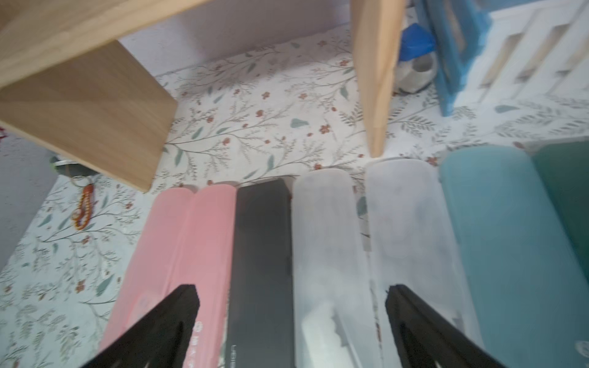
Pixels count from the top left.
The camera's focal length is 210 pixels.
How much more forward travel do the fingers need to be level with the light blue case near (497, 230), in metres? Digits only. 0.095
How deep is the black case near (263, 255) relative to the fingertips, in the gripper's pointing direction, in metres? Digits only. 0.114
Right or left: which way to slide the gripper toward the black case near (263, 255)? left
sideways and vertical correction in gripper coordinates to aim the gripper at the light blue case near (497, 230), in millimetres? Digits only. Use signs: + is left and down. -195, 40
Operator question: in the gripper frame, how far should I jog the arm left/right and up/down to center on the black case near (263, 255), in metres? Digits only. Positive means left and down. 0.035, 0.091
